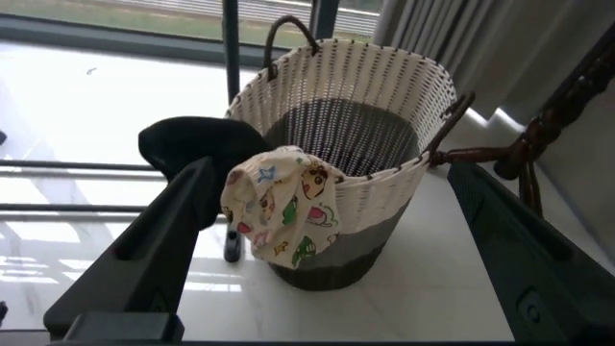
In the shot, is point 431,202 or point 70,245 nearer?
point 70,245

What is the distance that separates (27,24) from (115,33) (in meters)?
0.315

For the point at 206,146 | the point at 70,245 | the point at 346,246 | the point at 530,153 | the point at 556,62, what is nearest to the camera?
the point at 206,146

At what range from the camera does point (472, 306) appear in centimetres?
79.2

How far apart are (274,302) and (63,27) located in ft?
4.355

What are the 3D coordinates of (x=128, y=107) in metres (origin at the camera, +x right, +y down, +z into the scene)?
(-0.611, -0.221, 1.060)

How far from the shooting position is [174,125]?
36.6cm

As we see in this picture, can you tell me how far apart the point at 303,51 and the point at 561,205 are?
3.530 feet

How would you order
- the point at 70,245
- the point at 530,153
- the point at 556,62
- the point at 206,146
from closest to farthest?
the point at 206,146, the point at 70,245, the point at 530,153, the point at 556,62

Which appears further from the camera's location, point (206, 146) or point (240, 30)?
point (240, 30)

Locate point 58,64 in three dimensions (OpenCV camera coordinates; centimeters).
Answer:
(-92.5, -39.7, 114.3)

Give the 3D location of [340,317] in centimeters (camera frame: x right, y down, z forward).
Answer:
(8.3, 34.7, 73.1)

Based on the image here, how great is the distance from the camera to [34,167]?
856 mm

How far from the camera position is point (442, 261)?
862 mm

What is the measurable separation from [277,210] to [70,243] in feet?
2.246

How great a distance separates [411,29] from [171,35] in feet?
3.098

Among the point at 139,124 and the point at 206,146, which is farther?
the point at 139,124

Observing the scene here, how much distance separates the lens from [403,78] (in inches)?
28.60

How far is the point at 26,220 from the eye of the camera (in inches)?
29.93

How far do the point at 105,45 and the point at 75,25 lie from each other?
0.148 m

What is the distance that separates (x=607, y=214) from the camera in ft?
3.196

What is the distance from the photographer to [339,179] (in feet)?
1.313

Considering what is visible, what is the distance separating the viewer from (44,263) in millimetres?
705
